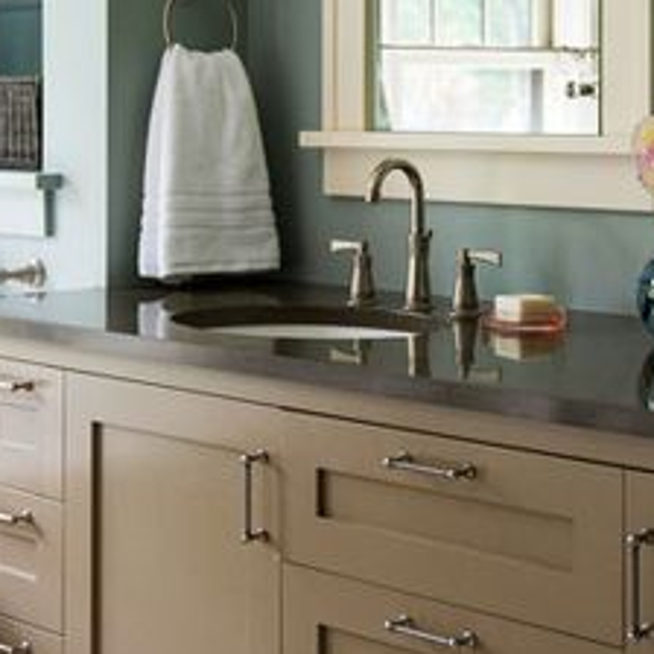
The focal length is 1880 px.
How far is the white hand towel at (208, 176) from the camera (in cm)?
301.6
